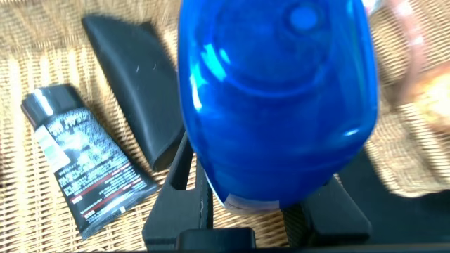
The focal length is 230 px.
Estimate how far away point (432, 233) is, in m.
0.23
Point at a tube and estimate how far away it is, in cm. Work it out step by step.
Location: (84, 157)
Opposite edges: (35, 90), (121, 213)
Apparent span = sqrt((121 - 35)^2 + (213 - 90)^2) = 150 px
Real span: about 13.3 cm
Depth = focal length * real span / apparent span = 230 * 13.3 / 150 = 20.4 cm
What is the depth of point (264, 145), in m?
0.05
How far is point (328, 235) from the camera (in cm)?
6.6
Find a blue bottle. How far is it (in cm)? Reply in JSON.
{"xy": [278, 105], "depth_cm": 5.1}
